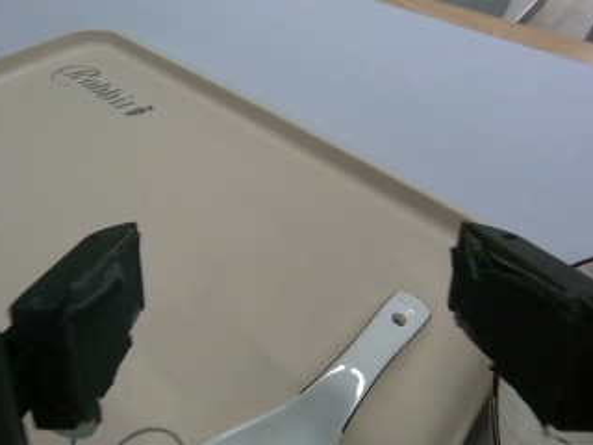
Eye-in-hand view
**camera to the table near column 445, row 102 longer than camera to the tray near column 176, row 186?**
yep

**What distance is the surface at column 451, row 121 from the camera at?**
It's 28.5 cm away.

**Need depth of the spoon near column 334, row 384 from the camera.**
Roughly 15.6 cm from the viewpoint.

